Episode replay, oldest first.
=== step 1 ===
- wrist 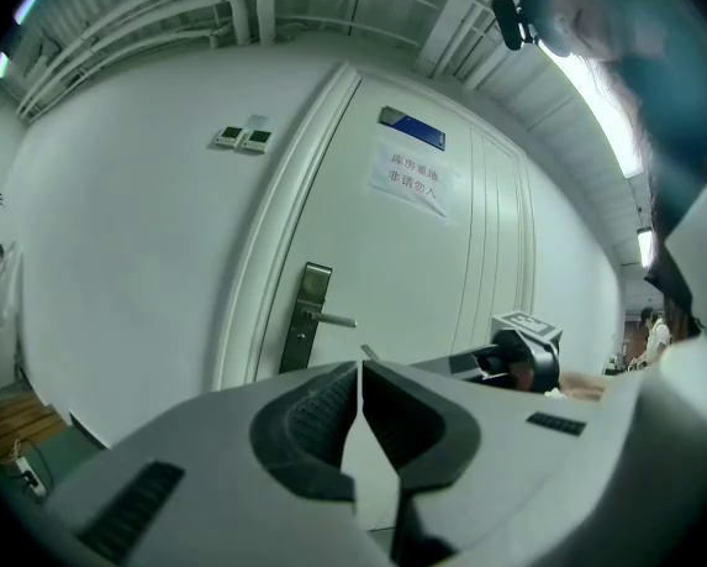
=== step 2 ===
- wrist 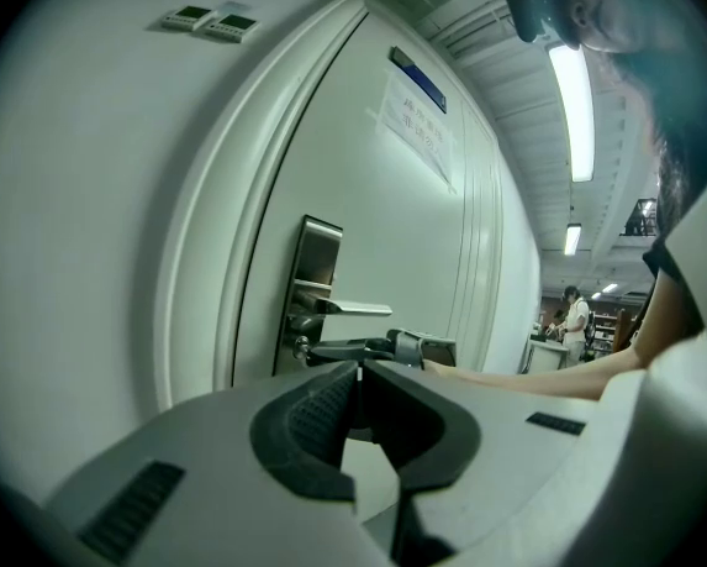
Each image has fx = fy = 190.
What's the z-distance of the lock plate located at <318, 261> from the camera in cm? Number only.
28
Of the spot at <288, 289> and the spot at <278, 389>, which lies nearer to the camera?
spot at <278, 389>
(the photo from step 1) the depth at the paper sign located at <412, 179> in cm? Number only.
54
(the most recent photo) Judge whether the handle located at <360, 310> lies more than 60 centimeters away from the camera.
no
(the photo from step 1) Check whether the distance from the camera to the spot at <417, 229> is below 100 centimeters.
yes
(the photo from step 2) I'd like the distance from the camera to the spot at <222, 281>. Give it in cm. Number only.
21
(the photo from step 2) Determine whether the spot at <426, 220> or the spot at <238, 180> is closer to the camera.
spot at <238, 180>
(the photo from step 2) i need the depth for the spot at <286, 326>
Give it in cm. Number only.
26
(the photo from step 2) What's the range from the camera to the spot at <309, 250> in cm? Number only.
27
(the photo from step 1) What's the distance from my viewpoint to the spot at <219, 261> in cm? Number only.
43
